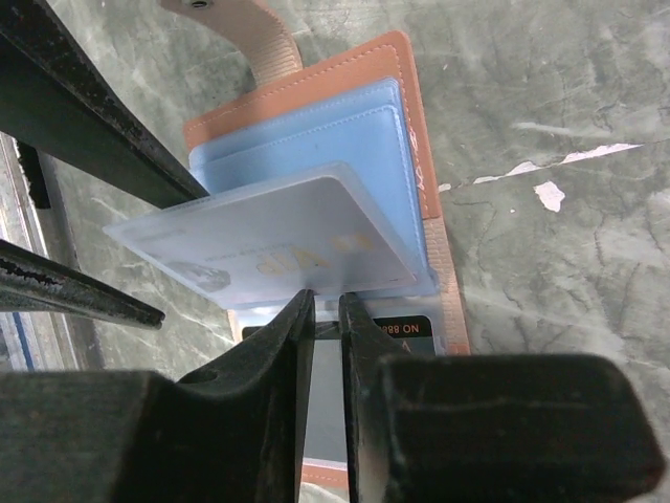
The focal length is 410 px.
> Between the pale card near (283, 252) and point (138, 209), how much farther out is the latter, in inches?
3 in
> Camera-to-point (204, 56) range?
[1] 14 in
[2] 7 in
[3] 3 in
2
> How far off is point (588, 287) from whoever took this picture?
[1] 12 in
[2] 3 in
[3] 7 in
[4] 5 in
4
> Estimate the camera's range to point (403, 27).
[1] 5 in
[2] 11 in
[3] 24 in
1
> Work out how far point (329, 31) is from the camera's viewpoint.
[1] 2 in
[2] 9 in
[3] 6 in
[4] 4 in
3
